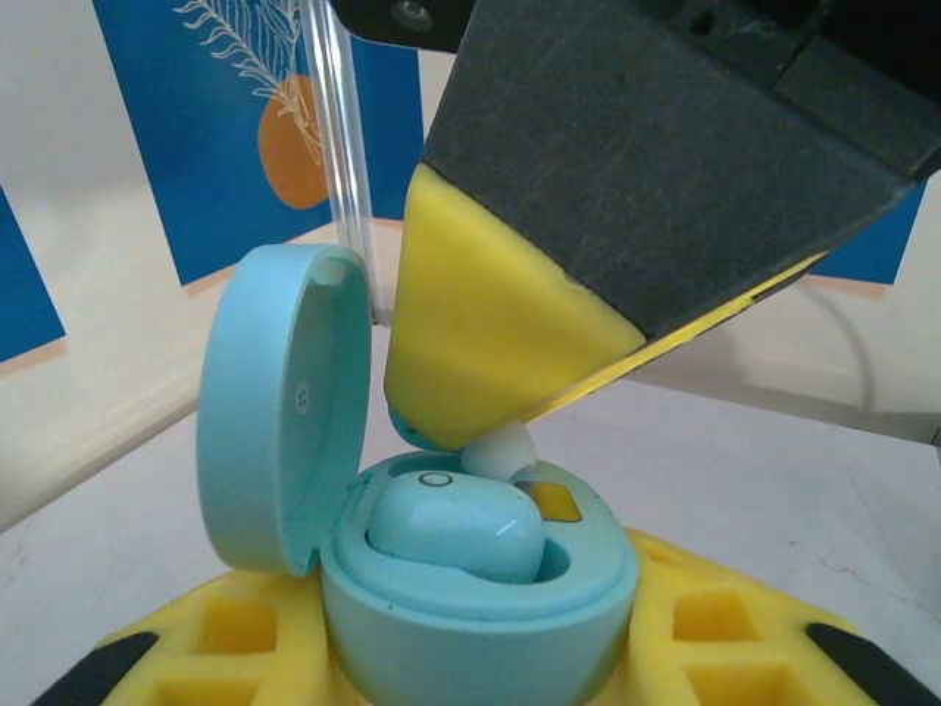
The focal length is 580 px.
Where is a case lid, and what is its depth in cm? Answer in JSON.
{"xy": [272, 405], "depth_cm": 5.2}
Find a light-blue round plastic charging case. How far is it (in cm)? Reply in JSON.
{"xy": [441, 625], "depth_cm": 5.5}
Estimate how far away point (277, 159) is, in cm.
70.8
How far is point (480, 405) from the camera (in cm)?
7.9
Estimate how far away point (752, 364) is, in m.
0.652
